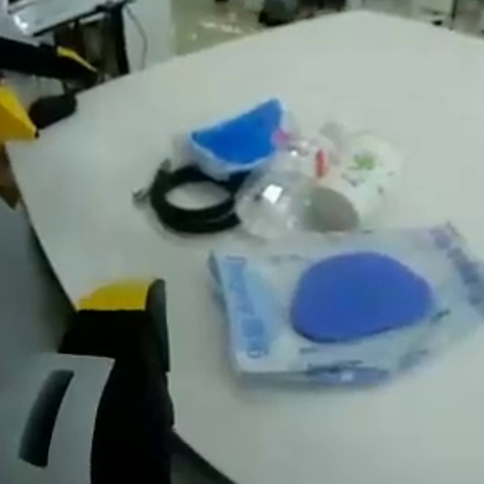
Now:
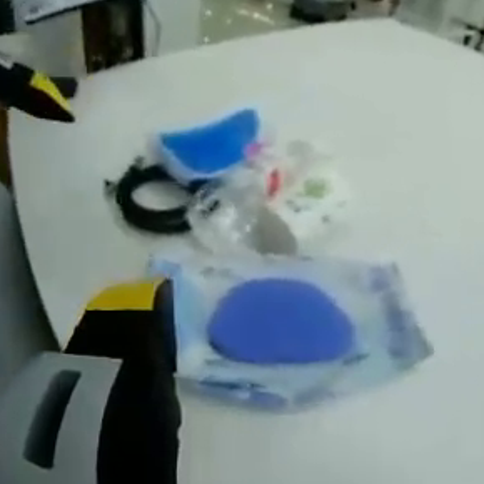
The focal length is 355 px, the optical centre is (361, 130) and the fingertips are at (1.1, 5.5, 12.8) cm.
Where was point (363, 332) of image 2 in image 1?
[439, 291]
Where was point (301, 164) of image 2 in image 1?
[339, 143]
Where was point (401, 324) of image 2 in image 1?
[473, 275]
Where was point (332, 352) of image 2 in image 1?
[414, 315]
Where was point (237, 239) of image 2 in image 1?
[293, 223]
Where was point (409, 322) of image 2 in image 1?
[481, 271]
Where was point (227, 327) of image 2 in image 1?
[309, 311]
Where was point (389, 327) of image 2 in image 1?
[464, 281]
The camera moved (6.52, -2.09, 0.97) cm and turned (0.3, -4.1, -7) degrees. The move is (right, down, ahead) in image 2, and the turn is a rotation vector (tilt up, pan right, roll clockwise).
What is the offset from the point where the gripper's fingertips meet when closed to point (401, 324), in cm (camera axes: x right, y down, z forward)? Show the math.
Same point in image 1: (473, 275)
Lens distortion: too large to triangulate
Estimated depth ≈ 25.3 cm
Right of the camera ≈ 3.2 cm
Down from the camera ≈ 15.6 cm
Offset = (right, down, depth) - fingertips = (3.2, 15.6, 25.3) - (1.1, 5.5, 12.8) = (2.1, 10.1, 12.5) cm
Between the fingers? no
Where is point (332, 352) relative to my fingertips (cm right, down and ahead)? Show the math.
Same point in image 1: (414, 315)
Lens distortion: too large to triangulate
Estimated depth ≈ 22.9 cm
Right of the camera ≈ -2.1 cm
Down from the camera ≈ 16.8 cm
Offset = (right, down, depth) - fingertips = (-2.1, 16.8, 22.9) - (1.1, 5.5, 12.8) = (-3.2, 11.3, 10.1) cm
Between the fingers? no
